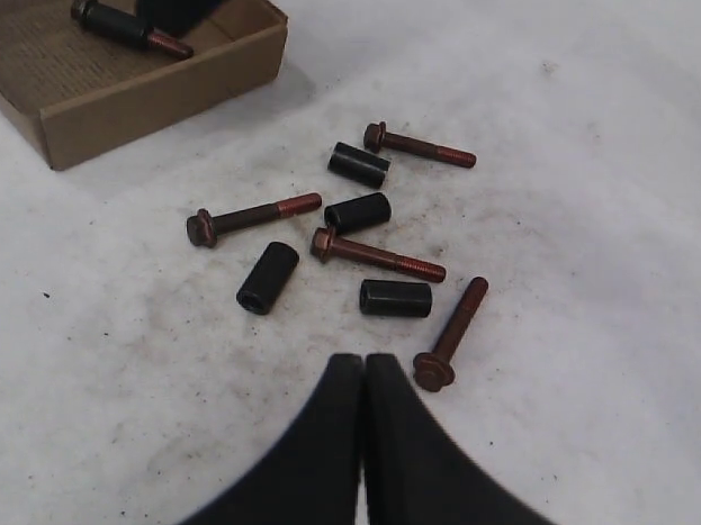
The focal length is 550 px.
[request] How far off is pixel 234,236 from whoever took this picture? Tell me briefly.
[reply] 29.0 cm, roughly.
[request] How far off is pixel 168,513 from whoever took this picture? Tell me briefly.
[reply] Around 21.7 cm.
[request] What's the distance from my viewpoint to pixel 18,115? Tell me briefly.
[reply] It's 26.4 cm away.
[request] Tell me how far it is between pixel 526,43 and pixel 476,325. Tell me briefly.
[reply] Around 27.8 cm, point to point.
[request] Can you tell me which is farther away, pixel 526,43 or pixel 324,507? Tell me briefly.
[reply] Pixel 526,43 is further away.
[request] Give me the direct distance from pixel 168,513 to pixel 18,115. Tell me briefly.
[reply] Around 19.3 cm, point to point.
